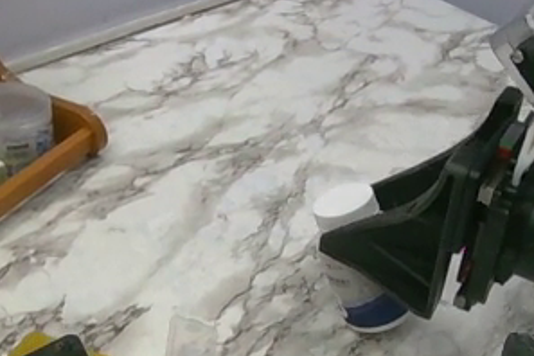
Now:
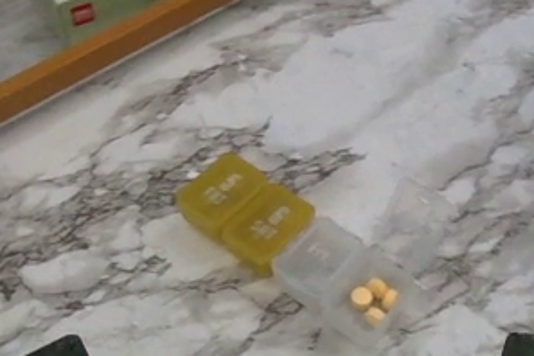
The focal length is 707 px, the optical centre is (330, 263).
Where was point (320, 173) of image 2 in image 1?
[115, 330]
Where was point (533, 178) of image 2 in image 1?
[288, 292]
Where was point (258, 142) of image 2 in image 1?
[57, 318]
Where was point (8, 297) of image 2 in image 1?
out of view
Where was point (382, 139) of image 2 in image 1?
[161, 290]
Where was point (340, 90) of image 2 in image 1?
[120, 260]
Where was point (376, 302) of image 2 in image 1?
out of view
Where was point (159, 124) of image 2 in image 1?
out of view
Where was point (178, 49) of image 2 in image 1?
out of view
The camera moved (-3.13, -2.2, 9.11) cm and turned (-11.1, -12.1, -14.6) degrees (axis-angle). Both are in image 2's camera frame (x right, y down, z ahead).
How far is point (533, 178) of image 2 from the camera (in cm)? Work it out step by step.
In image 1: (288, 292)
Lens distortion: small
Without the rotation = (288, 292) rotated by (11.1, 12.1, 14.6) degrees = (449, 162)
Shift in x = 449 − 533 = -84 px
Pixels from centre = 449 − 330 = 119 px
Depth = (focal length × move right − pixels from centre × move ahead) ÷ shift = (707 × (-3.13) − 119 × 9.11) ÷ (-84) = (-2212.91 − 1084.09) ÷ (-84) = -3297 ÷ (-84) = 39.2 cm
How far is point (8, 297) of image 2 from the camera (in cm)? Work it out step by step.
In image 1: out of view, so can't triangulate
Depth ≈ 32.4 cm
